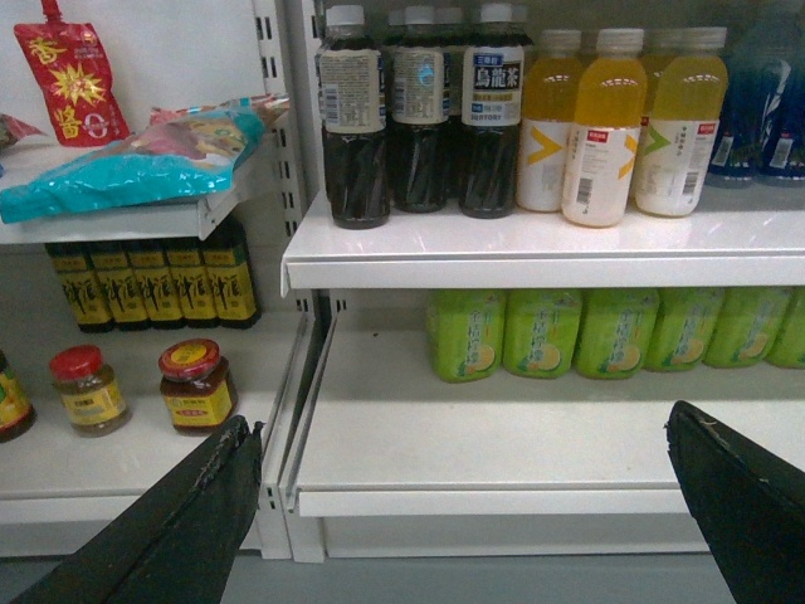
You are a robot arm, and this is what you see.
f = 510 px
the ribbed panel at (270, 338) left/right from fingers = no ribbed panel visible
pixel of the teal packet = (127, 159)
